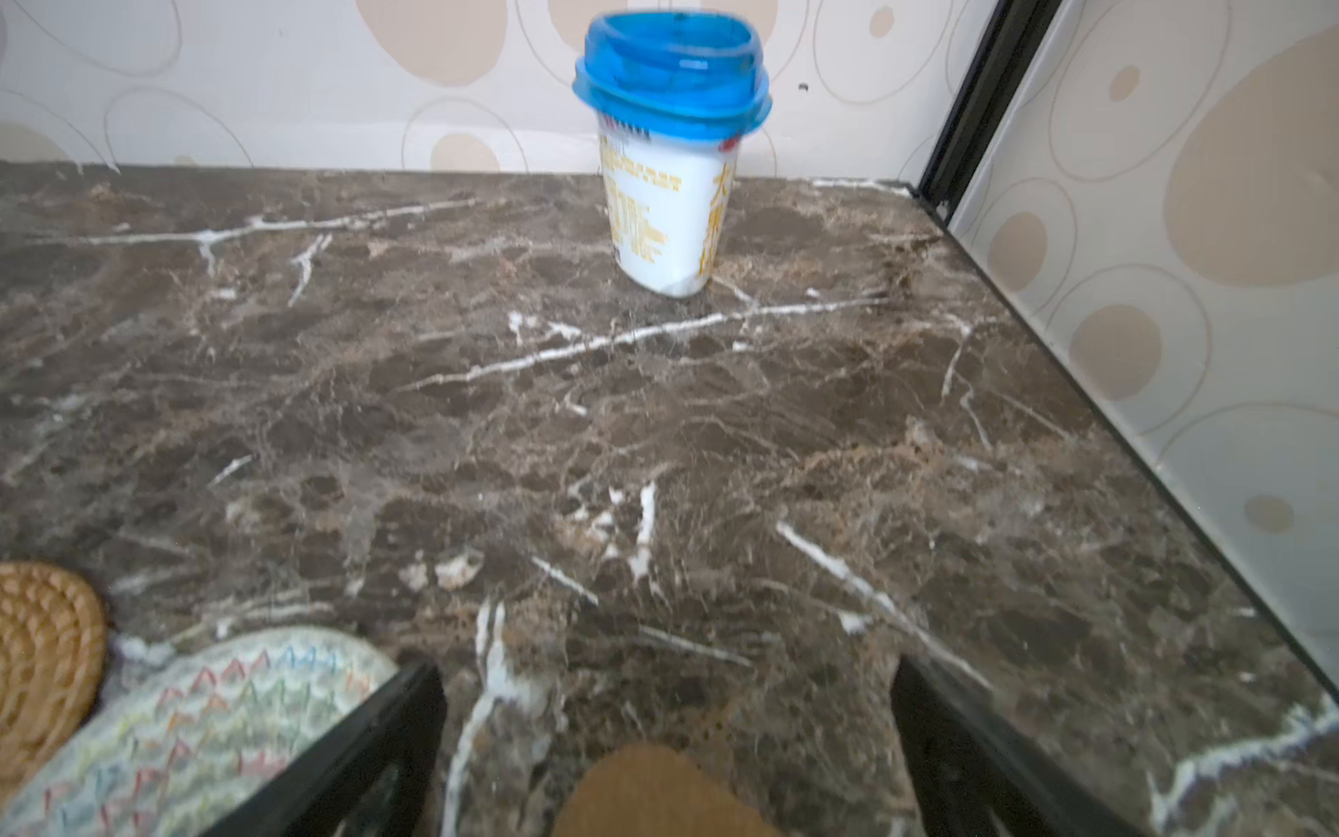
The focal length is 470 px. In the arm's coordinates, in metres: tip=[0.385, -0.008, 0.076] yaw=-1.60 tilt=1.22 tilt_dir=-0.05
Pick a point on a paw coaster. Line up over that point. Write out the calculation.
Paw coaster: at (652, 789)
Where the gripper would land: (660, 747)
Error right in the image: about -0.002 m
Error up in the image: about -0.009 m
Image right, in the arm's axes = (cos(yaw), sin(yaw)) = (cos(-1.60), sin(-1.60)) = (-0.029, -1.000)
Image up, in the arm's axes = (-sin(yaw), cos(yaw)) = (1.000, -0.029)
Move = error right * image right + error up * image up = -0.002 * (-0.029, -1.000) + (-0.009) * (1.000, -0.029) = (-0.009, 0.002) m
Target = tip + move = (0.385, -0.008) + (-0.009, 0.002) = (0.376, -0.006) m
Distance to move = sqrt((-0.009)^2 + 0.002^2) = 0.009 m
Lined up already (within 0.02 m)? 0.009 < 0.02, so yes
